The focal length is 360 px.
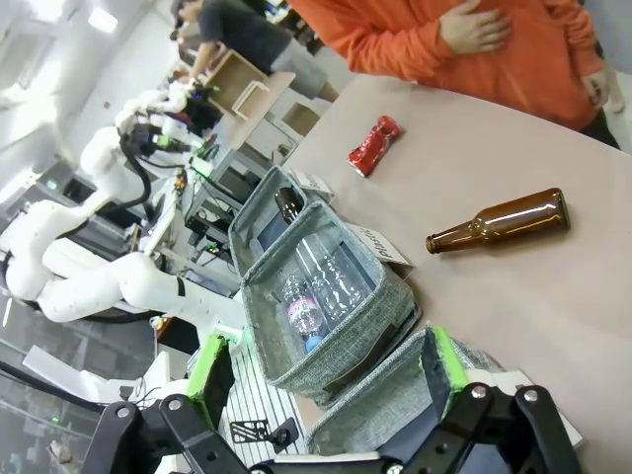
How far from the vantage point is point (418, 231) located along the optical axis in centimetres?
54.4

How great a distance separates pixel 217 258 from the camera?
2766mm

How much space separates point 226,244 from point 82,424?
2.323 meters

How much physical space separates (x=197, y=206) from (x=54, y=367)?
59.68 inches

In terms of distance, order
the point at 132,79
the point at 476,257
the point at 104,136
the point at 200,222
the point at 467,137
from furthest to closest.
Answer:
the point at 132,79
the point at 200,222
the point at 104,136
the point at 467,137
the point at 476,257

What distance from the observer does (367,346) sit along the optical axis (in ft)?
1.440

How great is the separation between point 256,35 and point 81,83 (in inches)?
138.16

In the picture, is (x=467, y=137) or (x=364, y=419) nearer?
(x=364, y=419)

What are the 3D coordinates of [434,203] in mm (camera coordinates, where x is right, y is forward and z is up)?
(184, 544, 64)

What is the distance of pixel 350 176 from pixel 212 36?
72.57 inches

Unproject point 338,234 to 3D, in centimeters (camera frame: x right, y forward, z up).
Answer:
(3.9, 65.9, 1.9)

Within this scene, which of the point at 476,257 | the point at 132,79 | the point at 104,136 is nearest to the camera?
the point at 476,257

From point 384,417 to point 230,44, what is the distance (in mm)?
2458

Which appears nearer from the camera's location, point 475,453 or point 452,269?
point 475,453

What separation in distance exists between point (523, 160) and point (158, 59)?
5.514 m

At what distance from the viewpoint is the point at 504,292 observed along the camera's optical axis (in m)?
0.390

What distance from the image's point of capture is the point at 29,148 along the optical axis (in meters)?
3.679

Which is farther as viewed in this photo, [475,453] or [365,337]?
[365,337]

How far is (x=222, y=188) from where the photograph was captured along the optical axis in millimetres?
2375

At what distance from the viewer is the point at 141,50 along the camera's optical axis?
4.302 m

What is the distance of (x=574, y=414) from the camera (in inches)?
10.25

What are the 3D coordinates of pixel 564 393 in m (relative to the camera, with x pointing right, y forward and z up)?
(0.249, 0.279, -0.150)

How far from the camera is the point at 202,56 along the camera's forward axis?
6.724 ft
